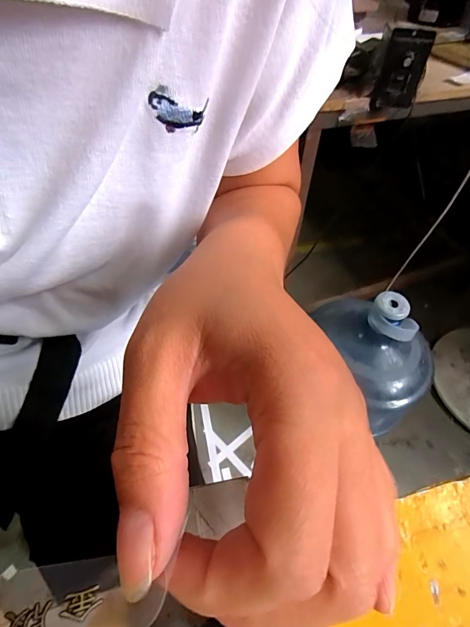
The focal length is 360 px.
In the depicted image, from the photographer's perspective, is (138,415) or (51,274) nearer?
(138,415)

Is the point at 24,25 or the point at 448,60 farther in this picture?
the point at 448,60

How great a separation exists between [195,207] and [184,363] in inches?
6.98

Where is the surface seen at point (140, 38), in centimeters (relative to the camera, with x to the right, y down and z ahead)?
(-4.2, -12.2, 16.1)

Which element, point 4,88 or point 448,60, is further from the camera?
point 448,60

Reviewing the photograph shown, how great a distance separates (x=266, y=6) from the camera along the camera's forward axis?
0.176m

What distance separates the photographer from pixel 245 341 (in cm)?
9.9

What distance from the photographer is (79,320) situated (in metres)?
0.286

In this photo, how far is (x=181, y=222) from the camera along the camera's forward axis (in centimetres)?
26.7

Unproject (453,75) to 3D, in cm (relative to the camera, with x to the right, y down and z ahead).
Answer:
(38.6, -41.9, 63.9)

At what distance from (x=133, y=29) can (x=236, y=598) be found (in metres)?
0.210

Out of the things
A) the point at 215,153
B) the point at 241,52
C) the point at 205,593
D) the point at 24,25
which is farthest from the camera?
the point at 215,153

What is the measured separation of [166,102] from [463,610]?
27.1cm

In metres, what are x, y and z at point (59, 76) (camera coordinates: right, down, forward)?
(-0.081, -0.109, 0.167)

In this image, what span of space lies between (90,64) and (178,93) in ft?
0.138

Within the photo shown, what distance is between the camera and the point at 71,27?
0.154 metres

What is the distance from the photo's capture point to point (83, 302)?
0.282 meters

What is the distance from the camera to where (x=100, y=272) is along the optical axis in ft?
0.888

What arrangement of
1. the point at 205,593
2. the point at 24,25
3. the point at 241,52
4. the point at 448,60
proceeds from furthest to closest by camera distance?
1. the point at 448,60
2. the point at 241,52
3. the point at 24,25
4. the point at 205,593

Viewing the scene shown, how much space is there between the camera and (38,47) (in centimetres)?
15.4

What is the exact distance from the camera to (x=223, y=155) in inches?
8.94

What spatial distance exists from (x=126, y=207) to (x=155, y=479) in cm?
17.4
